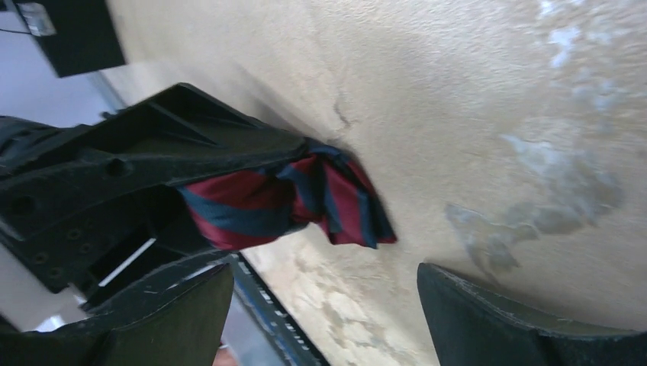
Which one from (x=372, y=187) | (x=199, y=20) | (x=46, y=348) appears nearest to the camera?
(x=46, y=348)

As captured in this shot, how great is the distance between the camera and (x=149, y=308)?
0.285 ft

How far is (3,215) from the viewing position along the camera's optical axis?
11.6 cm

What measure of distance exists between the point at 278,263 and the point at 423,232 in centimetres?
19.0

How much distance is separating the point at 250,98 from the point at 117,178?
0.317ft

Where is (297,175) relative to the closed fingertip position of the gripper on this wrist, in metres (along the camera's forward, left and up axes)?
(0.011, 0.013, 0.041)

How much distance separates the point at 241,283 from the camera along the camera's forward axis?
16.87 inches

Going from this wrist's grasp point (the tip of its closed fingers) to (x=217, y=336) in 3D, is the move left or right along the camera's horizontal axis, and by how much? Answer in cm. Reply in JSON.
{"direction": "left", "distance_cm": 4.0}

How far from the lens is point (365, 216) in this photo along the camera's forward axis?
15.3 cm

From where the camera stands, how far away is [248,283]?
40.5 cm

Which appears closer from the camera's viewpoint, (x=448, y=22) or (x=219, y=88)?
(x=448, y=22)

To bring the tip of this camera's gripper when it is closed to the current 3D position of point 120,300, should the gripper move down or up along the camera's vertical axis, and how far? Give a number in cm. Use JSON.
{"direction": "down", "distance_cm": 2.1}

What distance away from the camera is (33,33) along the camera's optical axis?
342 mm

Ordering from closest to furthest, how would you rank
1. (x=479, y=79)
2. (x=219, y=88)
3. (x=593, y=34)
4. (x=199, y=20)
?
(x=593, y=34) → (x=479, y=79) → (x=199, y=20) → (x=219, y=88)

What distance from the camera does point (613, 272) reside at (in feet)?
0.296

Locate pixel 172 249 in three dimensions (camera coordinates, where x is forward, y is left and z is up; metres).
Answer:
(0.182, 0.087, -0.034)

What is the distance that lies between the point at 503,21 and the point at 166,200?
0.183 metres

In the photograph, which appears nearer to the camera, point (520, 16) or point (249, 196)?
point (520, 16)

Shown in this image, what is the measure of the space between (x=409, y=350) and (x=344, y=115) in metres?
0.141

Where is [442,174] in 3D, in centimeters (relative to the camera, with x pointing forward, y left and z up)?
(12.0, -4.1, 0.4)

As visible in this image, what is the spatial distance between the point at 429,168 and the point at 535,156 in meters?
0.037

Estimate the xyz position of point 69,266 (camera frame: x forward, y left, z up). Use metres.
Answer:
(0.152, 0.121, -0.037)

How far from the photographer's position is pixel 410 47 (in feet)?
0.355

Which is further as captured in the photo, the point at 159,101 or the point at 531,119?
the point at 159,101

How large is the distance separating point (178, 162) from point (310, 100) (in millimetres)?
67

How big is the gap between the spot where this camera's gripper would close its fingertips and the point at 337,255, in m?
0.063

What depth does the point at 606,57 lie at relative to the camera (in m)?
0.073
